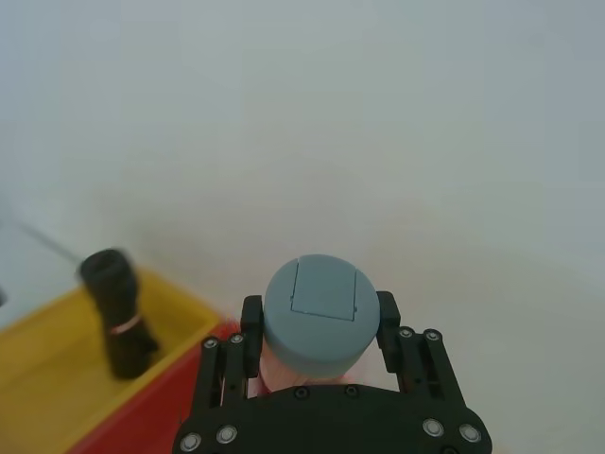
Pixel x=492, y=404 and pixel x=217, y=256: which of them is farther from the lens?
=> pixel x=217, y=256
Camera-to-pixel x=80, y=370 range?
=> ~0.423 m
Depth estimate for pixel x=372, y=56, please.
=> ~0.225 m
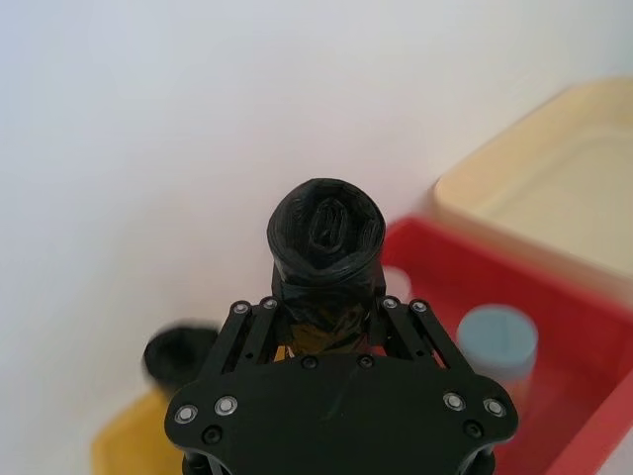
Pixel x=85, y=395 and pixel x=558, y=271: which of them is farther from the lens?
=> pixel x=558, y=271
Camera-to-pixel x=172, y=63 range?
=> ~0.249 m
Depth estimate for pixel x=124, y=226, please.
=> ~0.257 m
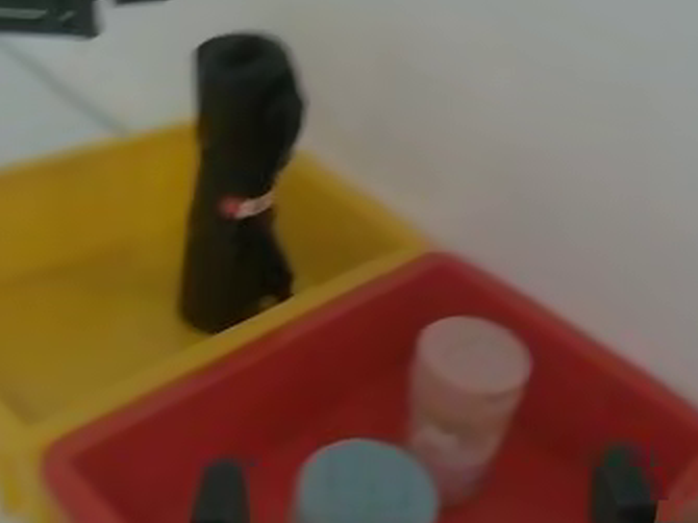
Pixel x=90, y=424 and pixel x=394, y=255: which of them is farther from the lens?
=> pixel x=394, y=255
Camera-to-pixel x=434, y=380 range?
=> ~0.343 m
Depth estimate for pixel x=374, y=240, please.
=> ~0.454 m
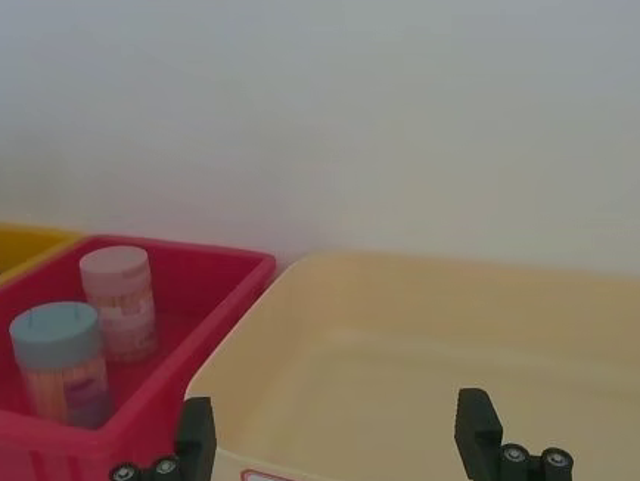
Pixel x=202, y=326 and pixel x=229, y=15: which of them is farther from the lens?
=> pixel x=229, y=15
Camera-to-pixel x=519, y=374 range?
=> ~0.409 m
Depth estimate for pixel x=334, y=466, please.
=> ~0.338 m
